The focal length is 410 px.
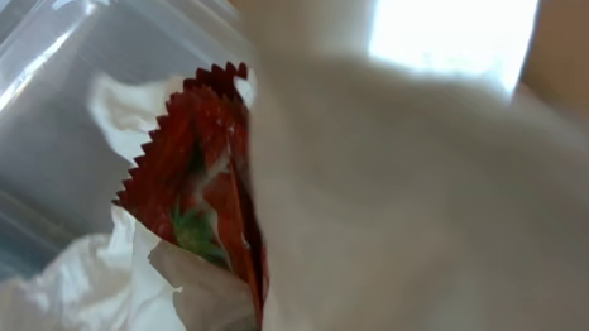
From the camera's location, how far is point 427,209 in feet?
0.937

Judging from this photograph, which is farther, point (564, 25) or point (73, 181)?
point (564, 25)

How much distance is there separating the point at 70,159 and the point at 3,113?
0.054 meters

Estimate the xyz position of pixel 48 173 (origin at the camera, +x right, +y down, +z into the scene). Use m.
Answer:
(-0.179, 0.006, 0.292)

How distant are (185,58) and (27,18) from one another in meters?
0.112

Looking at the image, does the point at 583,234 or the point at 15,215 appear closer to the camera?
the point at 15,215

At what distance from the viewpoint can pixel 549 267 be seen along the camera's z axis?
322 mm

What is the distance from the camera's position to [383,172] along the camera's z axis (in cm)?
27.7

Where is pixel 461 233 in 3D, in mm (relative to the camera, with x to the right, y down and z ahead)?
(118, 48, 295)

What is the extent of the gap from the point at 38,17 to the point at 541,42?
39.5 cm

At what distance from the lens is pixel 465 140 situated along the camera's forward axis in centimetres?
30.6

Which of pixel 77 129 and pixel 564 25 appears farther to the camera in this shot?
pixel 564 25

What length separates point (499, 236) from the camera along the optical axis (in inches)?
12.11

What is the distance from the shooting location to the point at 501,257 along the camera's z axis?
0.307 meters

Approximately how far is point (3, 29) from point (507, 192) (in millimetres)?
381

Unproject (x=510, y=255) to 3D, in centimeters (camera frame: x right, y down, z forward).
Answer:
(16.0, 6.7, 31.0)

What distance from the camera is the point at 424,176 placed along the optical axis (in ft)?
0.950

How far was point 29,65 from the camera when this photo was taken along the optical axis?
283mm

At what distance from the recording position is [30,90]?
285 millimetres

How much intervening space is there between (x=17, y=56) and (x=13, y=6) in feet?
0.112

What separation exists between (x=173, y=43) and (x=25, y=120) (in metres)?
0.120
